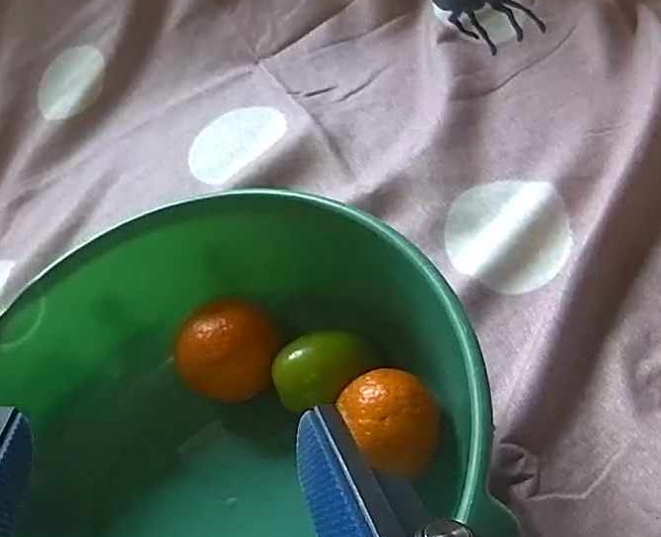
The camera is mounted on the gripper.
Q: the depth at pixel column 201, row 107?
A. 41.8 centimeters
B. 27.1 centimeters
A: A.
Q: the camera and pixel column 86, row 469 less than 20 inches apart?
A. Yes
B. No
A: A.
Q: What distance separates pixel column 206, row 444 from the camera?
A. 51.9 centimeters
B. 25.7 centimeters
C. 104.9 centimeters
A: B.
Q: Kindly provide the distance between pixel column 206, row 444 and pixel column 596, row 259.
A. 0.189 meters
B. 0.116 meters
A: A.
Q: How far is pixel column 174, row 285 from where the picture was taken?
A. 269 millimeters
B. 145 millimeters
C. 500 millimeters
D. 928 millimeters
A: A.
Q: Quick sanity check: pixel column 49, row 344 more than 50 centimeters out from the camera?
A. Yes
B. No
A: B.
